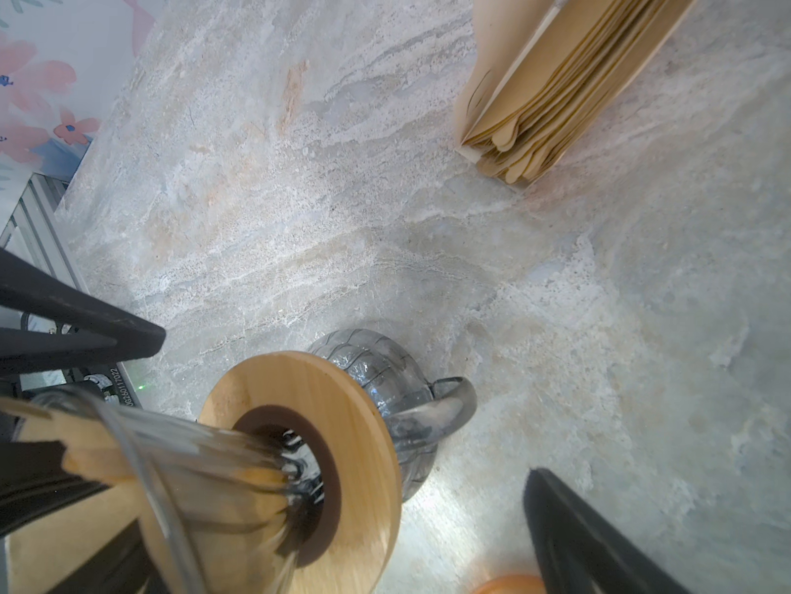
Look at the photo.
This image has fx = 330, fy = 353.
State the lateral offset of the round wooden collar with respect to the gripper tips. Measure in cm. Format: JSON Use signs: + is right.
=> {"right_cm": -3.5}
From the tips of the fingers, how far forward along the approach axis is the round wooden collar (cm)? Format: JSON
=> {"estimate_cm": 4.6}
